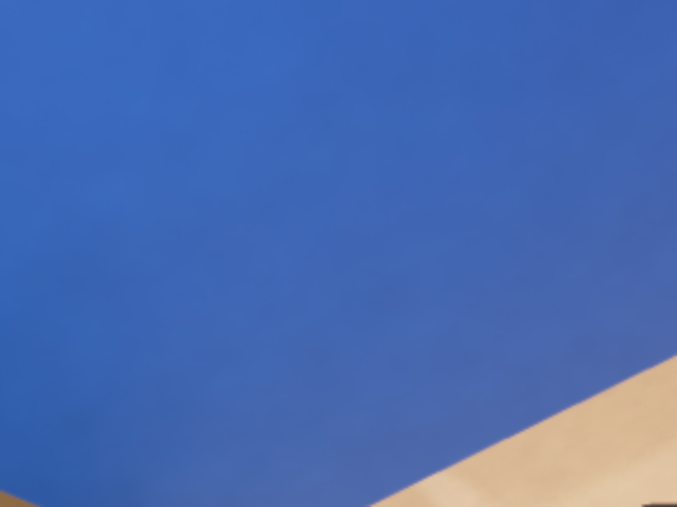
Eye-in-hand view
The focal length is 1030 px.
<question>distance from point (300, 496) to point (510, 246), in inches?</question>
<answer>11.2</answer>
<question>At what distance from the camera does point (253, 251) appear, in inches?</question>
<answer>22.2</answer>
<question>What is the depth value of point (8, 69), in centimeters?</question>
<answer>44.0</answer>
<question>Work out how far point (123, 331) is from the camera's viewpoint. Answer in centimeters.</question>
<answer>59.2</answer>
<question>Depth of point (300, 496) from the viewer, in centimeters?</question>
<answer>78.1</answer>
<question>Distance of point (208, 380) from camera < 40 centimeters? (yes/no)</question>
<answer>No.</answer>
